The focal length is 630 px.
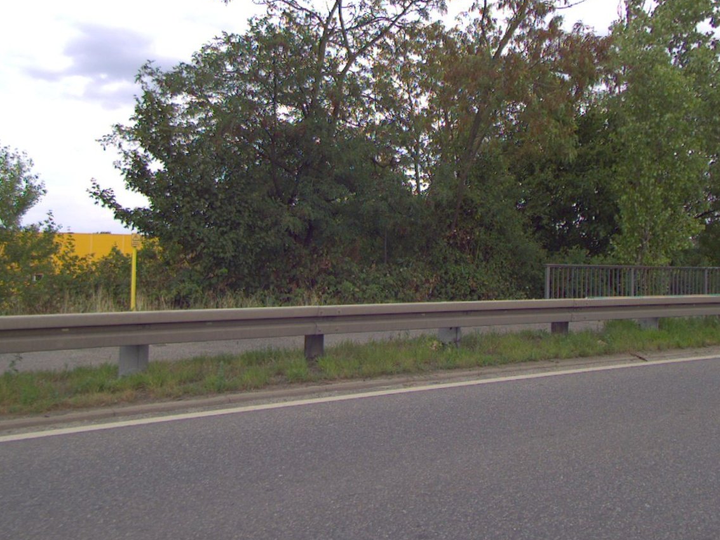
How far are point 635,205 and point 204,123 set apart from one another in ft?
32.9

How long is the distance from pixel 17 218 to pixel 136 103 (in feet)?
37.9

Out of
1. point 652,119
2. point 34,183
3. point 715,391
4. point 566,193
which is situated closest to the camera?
point 715,391

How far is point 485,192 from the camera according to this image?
13.8m

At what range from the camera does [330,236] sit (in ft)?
39.2

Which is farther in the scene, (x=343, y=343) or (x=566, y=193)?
(x=566, y=193)

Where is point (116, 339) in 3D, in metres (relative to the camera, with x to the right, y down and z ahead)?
(-2.23, 0.61, 5.60)

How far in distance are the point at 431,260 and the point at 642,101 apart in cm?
602

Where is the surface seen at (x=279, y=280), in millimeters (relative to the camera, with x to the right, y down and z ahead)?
(-1531, 182, 11654)

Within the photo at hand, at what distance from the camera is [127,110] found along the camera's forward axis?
10079 millimetres

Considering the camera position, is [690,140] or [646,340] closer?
[646,340]

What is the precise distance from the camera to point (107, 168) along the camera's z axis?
10.5 m

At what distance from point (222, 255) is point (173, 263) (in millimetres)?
2380

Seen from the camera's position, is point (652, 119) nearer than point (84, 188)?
No

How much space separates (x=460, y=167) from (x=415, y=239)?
6.75 ft

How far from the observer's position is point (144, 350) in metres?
5.73

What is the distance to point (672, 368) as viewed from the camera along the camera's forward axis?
8004 mm

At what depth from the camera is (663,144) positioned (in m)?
14.7

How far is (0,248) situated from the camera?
21244mm

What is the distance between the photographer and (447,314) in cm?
783

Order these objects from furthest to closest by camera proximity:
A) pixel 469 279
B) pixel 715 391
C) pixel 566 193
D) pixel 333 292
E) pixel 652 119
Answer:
pixel 566 193
pixel 652 119
pixel 469 279
pixel 333 292
pixel 715 391

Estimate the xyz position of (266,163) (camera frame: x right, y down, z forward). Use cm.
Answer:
(-181, -196, 1188)

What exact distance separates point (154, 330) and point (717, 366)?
6.96 m
